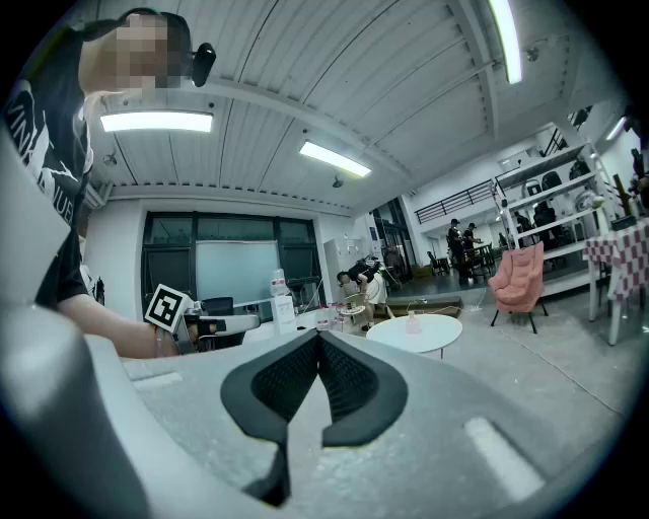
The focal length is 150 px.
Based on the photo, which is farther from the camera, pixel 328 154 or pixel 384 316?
pixel 384 316

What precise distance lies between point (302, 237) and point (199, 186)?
2.468m

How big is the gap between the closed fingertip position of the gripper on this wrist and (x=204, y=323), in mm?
226

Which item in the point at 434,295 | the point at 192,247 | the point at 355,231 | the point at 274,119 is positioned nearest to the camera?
the point at 274,119

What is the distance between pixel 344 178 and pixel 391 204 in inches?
182.16

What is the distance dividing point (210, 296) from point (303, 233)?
2483 mm

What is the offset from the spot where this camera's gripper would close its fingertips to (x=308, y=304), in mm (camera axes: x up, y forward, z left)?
(-1039, 3175, 275)

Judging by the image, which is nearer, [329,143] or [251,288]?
[329,143]

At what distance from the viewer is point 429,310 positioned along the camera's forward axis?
93.08 inches

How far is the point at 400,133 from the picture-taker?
1821 mm

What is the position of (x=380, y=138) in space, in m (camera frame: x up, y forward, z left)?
(1.779, 1.913, -0.901)

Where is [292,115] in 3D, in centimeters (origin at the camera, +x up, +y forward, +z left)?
(150.2, 128.5, 30.9)

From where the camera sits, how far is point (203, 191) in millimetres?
2211

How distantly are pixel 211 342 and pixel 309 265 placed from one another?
136.13 inches

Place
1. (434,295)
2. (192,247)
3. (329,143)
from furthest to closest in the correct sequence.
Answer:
(434,295) → (192,247) → (329,143)

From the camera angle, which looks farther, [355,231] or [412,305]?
[355,231]

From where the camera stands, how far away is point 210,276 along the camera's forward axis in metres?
2.391

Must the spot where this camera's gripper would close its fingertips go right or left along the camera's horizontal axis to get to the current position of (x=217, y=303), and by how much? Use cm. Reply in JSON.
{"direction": "left", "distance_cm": 150.7}

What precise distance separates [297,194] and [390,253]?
3.614m

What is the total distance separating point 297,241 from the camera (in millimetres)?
3639

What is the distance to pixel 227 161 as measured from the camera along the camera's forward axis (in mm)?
1872

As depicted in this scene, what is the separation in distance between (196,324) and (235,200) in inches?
117.26

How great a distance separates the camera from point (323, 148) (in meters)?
1.656

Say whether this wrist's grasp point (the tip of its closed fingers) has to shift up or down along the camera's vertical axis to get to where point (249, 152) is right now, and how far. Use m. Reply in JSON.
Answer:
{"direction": "up", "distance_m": 1.522}

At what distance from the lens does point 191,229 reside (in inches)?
91.99

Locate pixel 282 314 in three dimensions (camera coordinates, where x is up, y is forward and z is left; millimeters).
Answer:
(-976, 2373, 640)

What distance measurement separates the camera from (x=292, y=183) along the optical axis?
2798 millimetres
